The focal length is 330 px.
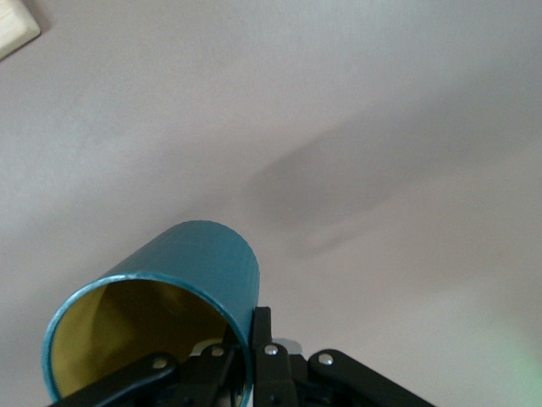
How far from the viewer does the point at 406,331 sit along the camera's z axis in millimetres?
353

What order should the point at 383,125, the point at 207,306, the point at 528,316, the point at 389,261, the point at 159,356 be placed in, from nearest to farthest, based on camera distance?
the point at 159,356 < the point at 207,306 < the point at 383,125 < the point at 389,261 < the point at 528,316

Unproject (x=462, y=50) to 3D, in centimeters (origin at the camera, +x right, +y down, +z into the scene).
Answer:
(14.9, -12.1, 25.5)

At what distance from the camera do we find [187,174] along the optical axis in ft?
0.938

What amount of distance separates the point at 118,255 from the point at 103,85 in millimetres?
154

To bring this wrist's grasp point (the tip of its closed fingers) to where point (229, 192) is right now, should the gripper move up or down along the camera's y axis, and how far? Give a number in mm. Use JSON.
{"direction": "up", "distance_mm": 71}

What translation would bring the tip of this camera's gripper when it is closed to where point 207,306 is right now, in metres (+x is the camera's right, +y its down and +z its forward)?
(-0.030, 0.004, 0.041)

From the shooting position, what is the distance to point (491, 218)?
12.08 inches

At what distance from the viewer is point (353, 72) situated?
25.9 centimetres

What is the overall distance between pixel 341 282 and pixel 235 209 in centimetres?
13.1

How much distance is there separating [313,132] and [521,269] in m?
0.256

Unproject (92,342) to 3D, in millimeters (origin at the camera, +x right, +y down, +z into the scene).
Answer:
(-79, 60, 142)

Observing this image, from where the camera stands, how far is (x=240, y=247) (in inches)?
7.20

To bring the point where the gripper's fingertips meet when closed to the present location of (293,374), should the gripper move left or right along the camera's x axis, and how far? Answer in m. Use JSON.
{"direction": "right", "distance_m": 0.018}

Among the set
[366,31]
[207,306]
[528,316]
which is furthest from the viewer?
[528,316]

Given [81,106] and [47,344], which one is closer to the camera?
[47,344]

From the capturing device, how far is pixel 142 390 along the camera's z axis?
0.324 feet

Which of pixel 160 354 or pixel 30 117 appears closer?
pixel 160 354

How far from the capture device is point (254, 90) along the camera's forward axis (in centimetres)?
26.3

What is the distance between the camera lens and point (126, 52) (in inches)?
9.87

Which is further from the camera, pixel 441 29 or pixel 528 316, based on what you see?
pixel 528 316

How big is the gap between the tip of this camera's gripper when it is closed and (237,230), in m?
0.148

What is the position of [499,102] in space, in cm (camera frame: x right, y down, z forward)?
(18.8, -8.5, 26.9)

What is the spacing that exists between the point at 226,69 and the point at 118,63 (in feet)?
0.277

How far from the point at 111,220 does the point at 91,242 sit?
1.27 inches

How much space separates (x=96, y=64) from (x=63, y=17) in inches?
1.46

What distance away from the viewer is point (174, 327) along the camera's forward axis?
19.2 cm
